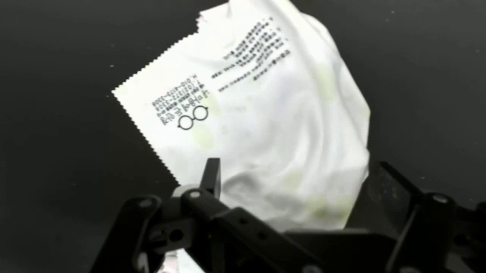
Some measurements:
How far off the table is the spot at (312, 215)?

1.7cm

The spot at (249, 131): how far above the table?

0.0cm

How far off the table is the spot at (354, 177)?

1.7cm

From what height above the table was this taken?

18.4cm

